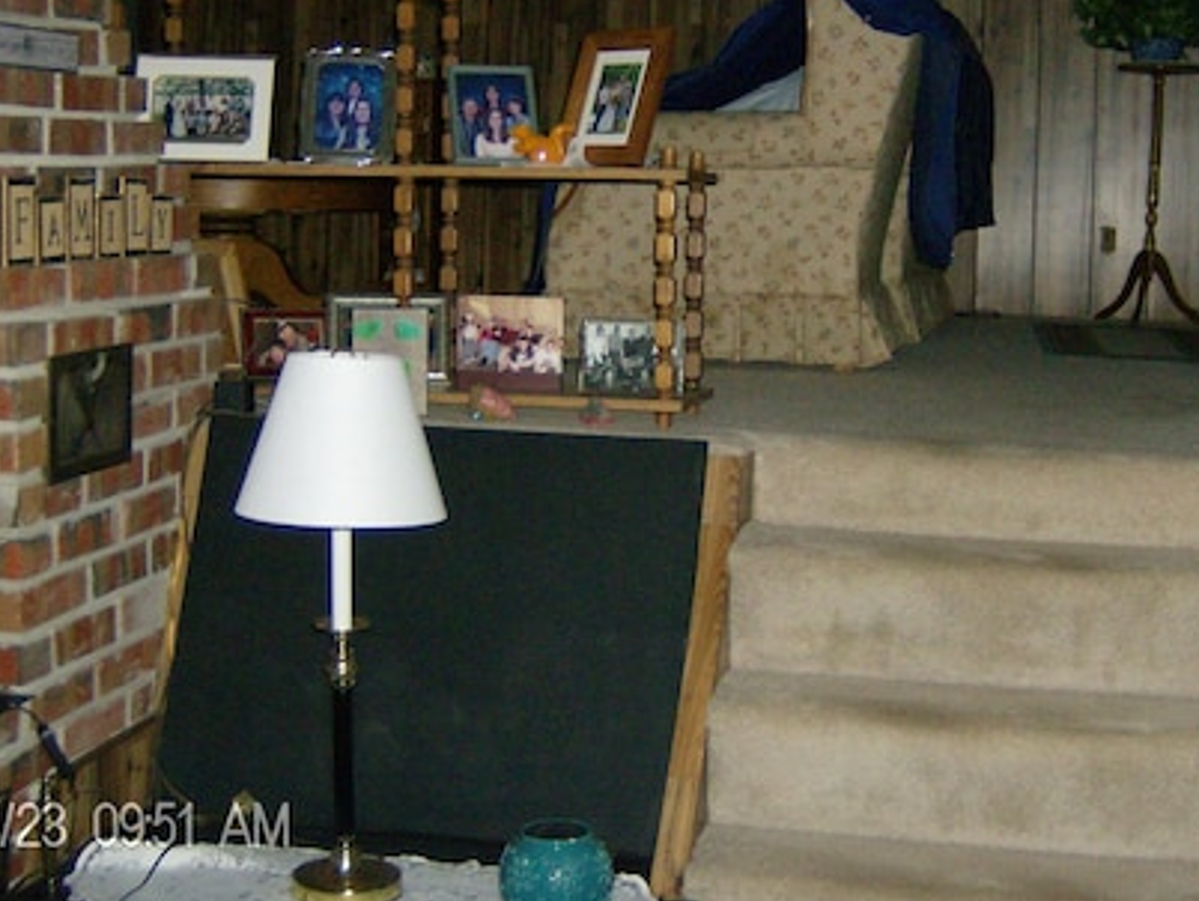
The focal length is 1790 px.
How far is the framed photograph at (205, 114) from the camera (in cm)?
394.9
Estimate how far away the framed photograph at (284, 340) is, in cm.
390.6
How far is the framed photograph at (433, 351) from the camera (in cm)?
389.3
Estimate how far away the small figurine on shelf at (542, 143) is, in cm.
393.9
